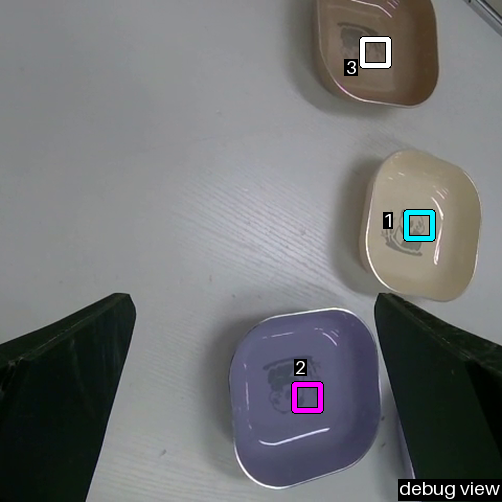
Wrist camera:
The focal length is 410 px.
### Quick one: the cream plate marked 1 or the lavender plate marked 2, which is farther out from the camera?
The cream plate.

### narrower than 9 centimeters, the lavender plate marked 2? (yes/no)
No.

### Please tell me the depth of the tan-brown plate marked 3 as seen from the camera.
~42.9 centimeters.

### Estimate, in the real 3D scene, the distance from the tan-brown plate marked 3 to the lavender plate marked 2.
~35.9 centimeters.

